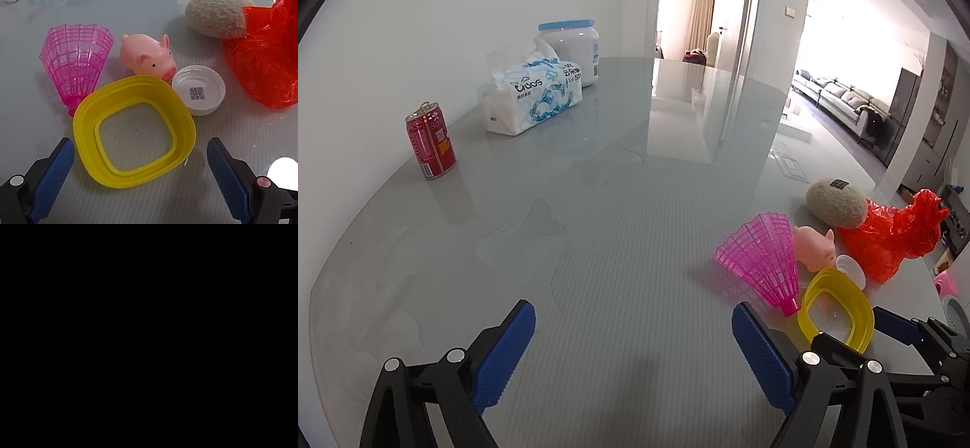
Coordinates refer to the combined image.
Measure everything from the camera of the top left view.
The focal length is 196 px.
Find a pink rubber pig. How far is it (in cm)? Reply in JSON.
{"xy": [148, 59], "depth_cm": 13.9}
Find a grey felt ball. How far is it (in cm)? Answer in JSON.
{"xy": [217, 12], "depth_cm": 14.1}
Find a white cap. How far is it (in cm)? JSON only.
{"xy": [198, 93], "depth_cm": 14.5}
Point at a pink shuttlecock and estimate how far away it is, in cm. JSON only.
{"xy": [75, 59], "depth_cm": 14.1}
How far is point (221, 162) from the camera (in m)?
0.091
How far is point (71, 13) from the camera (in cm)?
24.9
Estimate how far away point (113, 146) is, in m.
0.131
